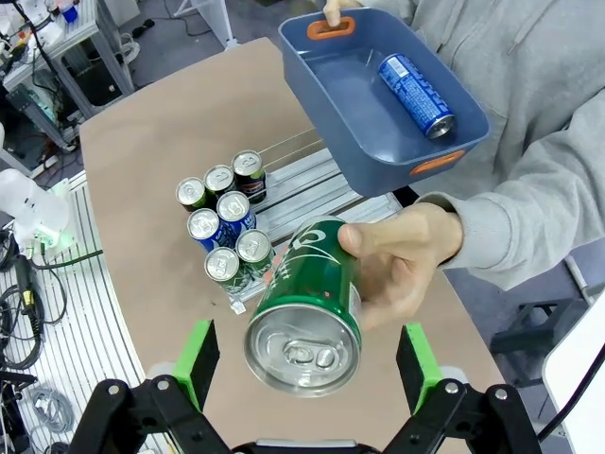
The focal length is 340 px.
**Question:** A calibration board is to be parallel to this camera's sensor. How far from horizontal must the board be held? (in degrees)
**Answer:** 21

